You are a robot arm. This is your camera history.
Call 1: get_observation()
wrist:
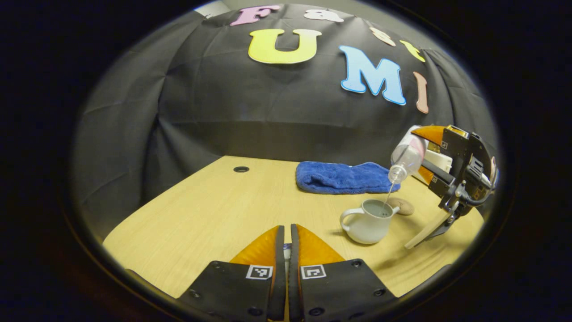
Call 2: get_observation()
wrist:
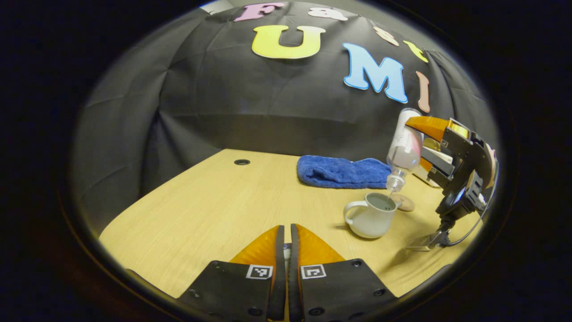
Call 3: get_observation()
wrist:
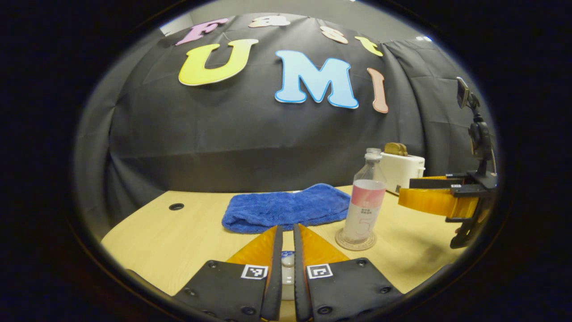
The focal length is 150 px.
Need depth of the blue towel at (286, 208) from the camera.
36.2 cm.
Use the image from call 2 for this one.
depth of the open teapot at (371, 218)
18.4 cm.
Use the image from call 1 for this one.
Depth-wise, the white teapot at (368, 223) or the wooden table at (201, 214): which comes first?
The white teapot.
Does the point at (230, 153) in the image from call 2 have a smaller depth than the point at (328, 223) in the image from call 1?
No.
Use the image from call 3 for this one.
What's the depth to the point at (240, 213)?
30.9 cm.
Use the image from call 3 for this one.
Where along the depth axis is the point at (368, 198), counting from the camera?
20.6 cm.
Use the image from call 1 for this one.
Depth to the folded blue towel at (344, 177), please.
41.4 cm.
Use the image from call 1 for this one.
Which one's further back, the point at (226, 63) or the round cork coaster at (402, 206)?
The point at (226, 63).
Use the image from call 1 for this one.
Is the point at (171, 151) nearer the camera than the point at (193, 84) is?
No.
